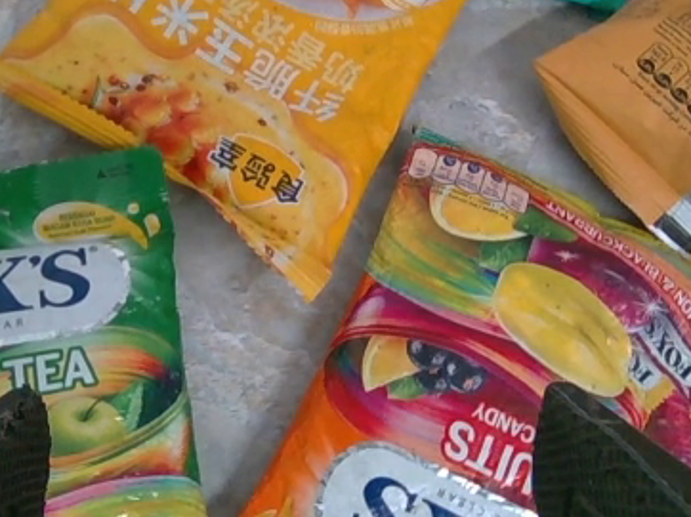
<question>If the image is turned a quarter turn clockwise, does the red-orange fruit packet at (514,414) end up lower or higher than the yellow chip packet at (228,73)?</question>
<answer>lower</answer>
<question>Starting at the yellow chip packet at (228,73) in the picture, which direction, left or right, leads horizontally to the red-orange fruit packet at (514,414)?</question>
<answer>right</answer>
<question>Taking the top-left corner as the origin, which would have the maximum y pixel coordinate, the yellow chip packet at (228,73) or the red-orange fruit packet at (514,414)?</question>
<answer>the red-orange fruit packet</answer>
